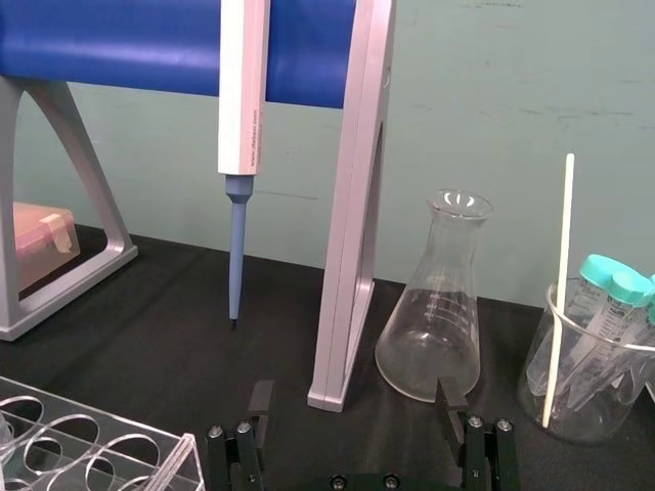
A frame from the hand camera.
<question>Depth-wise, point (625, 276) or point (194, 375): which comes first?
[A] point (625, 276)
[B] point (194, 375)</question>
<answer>A</answer>
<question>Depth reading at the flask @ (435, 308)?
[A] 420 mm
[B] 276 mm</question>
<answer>B</answer>
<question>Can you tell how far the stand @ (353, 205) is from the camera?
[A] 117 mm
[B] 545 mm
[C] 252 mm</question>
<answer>C</answer>
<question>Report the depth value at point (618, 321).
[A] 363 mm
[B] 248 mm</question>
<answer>B</answer>
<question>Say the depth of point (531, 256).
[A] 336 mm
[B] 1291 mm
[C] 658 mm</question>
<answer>C</answer>
